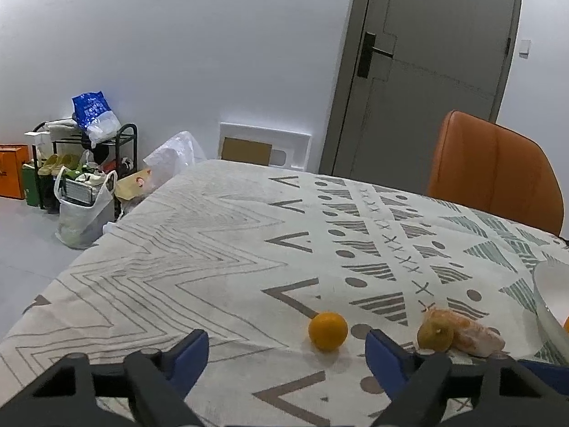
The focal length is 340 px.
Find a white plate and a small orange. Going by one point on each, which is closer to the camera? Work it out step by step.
White plate: at (563, 288), depth ≈ 30.0 cm
Small orange: at (328, 327), depth ≈ 20.9 cm
Compare the depths: 20.9 < 30.0
Answer: small orange
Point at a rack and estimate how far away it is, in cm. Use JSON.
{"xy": [123, 136], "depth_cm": 157.4}
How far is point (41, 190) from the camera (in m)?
1.548
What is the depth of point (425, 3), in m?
1.220
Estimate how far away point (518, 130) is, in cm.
129.5
